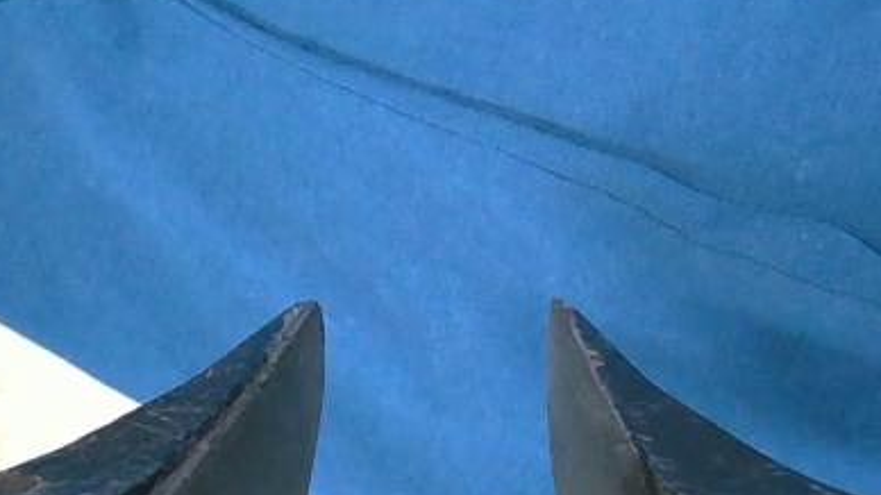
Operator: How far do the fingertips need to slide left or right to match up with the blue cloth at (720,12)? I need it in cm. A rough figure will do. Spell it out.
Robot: Six centimetres to the right
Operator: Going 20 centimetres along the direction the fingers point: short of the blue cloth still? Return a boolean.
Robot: False
